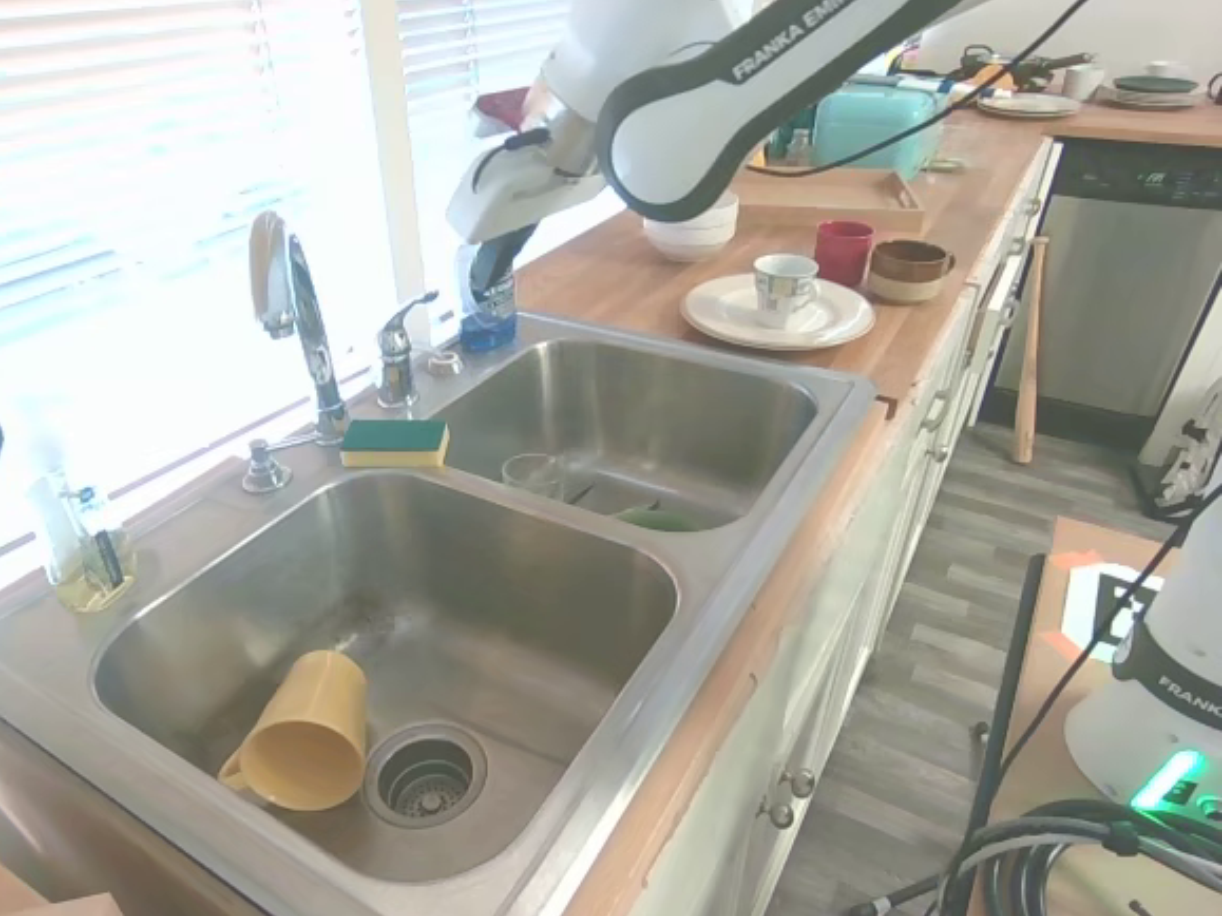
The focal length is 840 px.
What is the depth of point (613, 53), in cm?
60.7
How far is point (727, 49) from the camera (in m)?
0.512
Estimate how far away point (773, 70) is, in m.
0.507
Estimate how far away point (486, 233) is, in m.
0.697
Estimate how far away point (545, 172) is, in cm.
68.6
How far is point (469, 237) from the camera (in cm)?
68.4
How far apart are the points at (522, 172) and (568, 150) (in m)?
0.042
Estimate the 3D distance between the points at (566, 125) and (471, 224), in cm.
10.6
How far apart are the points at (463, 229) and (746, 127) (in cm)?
24.9
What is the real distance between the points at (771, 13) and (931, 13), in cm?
8.8
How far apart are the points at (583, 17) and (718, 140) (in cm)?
16.1
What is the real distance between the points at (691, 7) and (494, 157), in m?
0.173
